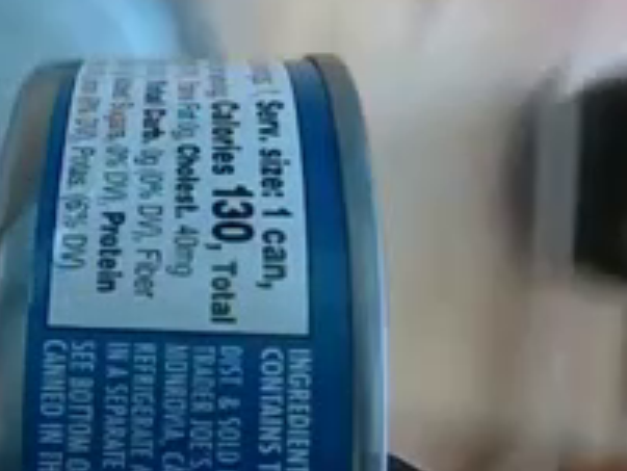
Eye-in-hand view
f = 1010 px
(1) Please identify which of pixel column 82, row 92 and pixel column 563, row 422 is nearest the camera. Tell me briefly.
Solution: That's pixel column 82, row 92.
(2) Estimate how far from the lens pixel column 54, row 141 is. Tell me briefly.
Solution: The depth is 3.5 in.
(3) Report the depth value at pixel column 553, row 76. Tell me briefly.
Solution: About 11.5 in.
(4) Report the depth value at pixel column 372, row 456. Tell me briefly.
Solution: That's 3.3 in.
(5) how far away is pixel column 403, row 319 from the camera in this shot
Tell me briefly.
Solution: It's 10.5 in away.
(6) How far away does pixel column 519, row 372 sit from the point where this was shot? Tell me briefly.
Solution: Pixel column 519, row 372 sits about 11.5 in away.
